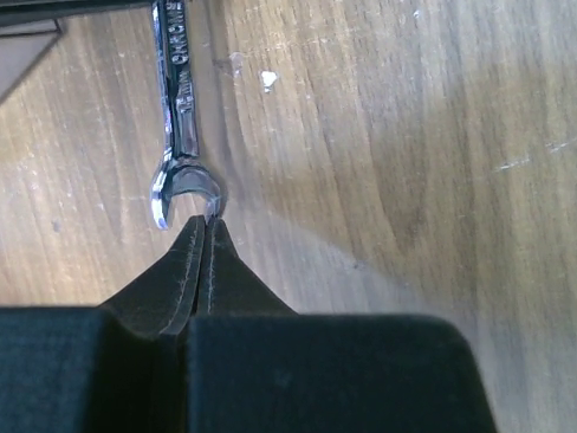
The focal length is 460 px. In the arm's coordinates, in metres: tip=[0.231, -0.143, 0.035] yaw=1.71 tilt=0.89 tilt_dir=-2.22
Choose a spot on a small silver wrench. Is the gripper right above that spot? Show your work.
Small silver wrench: at (181, 174)
Spot straight below the gripper: (248, 211)
Gap right in the picture ~ -0.009 m
Gap up in the picture ~ 0.017 m
Picture right, in the arm's axes = (cos(yaw), sin(yaw)) = (cos(1.71), sin(1.71)) = (-0.139, 0.990)
Picture up, in the arm's axes = (-sin(yaw), cos(yaw)) = (-0.990, -0.139)
Move = gap right * picture right + gap up * picture up = -0.009 * (-0.139, 0.990) + 0.017 * (-0.990, -0.139) = (-0.016, -0.011) m
Goal = tip + move = (0.231, -0.143) + (-0.016, -0.011) = (0.215, -0.154) m
Distance to move = sqrt((-0.016)**2 + (-0.011)**2) = 0.019 m
Lined up (within 0.02 m)? 0.019 < 0.02, so yes
